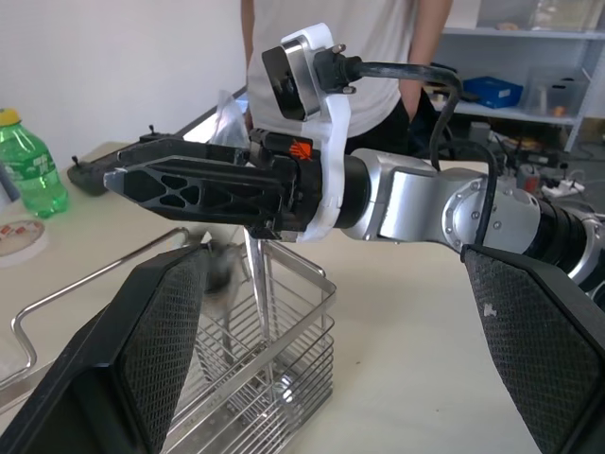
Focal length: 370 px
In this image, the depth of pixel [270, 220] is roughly 7.2in.
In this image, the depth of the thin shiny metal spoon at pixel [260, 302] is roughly 10.6in.
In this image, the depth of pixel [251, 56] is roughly 33.6in.
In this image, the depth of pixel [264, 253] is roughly 10.5in.
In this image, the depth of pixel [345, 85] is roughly 7.2in.
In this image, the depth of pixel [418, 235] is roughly 9.5in.
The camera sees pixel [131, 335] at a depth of 2.4in.
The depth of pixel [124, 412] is 2.4in.
